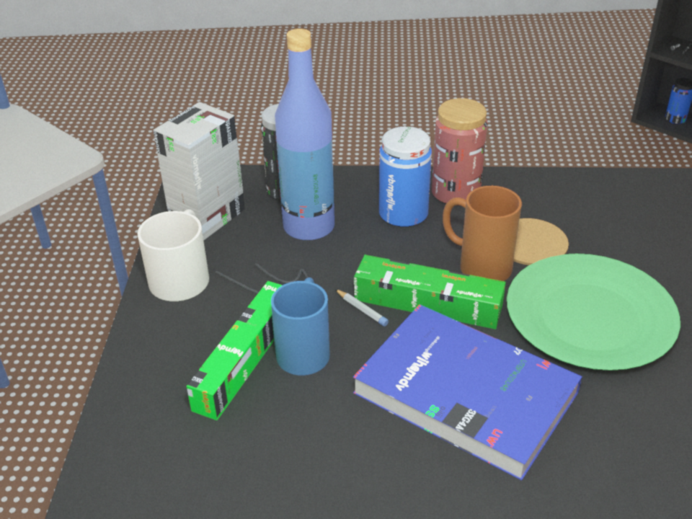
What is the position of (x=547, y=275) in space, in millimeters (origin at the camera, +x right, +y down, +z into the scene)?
(271, 22, 1171)

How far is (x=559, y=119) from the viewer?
3023 millimetres

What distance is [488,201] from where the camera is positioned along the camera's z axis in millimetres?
1172

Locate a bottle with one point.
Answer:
[304, 147]

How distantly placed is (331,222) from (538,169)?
0.363 m

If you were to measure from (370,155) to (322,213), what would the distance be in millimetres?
1658

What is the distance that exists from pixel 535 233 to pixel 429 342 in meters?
0.296

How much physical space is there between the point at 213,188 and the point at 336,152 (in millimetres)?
1678

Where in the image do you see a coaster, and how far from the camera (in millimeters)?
[538, 241], 1239 millimeters

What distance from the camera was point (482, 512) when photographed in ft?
2.966

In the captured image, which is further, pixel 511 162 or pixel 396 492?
pixel 511 162

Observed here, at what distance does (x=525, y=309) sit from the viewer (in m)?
1.120

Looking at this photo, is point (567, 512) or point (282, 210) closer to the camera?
point (567, 512)

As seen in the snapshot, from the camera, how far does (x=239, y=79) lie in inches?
129.03

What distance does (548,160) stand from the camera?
9.275ft

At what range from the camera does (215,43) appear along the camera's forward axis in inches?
138.29

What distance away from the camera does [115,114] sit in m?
3.095

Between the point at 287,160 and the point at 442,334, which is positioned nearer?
the point at 442,334

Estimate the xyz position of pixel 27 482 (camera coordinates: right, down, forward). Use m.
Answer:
(-0.695, 0.486, 1.893)
